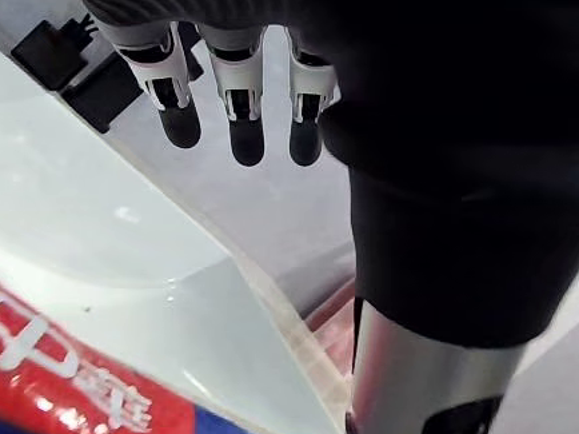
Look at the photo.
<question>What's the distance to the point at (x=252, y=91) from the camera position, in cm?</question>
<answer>17.6 centimeters.</answer>
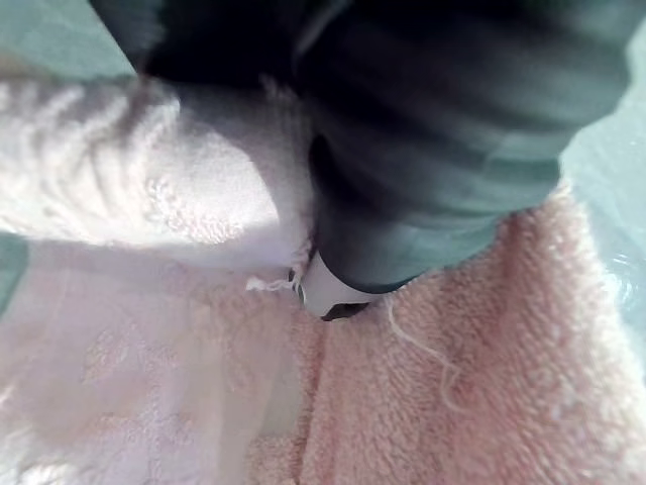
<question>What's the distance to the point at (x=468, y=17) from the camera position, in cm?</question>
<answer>3.3 centimeters.</answer>
